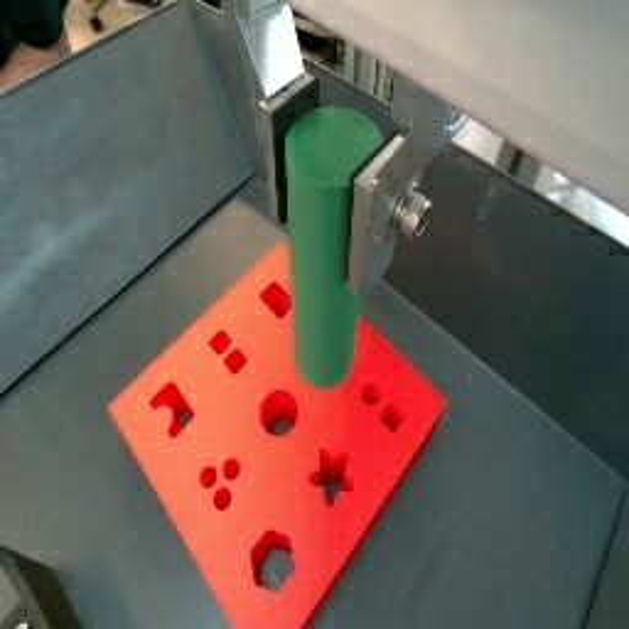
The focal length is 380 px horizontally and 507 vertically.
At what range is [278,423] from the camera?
39.0 centimetres

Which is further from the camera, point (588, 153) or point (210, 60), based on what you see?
point (210, 60)

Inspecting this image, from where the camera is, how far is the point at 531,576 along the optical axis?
0.34m

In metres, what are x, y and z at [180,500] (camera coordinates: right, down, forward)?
(-0.107, 0.117, 0.321)

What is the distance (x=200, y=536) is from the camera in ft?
1.01

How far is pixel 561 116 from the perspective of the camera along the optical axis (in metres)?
0.06

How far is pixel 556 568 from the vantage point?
0.34 m

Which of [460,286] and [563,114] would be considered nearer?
[563,114]

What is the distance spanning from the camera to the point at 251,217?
0.54 m

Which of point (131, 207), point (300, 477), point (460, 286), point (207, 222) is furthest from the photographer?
point (207, 222)

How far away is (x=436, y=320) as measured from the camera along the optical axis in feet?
1.49

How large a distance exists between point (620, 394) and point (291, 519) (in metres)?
0.30

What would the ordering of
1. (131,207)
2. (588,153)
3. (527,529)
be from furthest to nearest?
(131,207)
(527,529)
(588,153)

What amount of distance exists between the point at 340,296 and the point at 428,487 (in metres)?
0.28

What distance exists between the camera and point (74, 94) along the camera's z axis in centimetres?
46.6

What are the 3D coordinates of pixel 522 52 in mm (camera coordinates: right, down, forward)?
(35, -32, 62)

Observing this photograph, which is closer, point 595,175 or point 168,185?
point 595,175

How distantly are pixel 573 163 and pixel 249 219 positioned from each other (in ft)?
1.62

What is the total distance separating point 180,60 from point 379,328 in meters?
0.39

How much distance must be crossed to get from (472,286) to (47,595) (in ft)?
1.45

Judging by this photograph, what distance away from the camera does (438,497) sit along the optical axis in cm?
36.7

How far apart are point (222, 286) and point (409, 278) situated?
0.23 meters

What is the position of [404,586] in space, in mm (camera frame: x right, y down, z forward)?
(85, 179, 334)
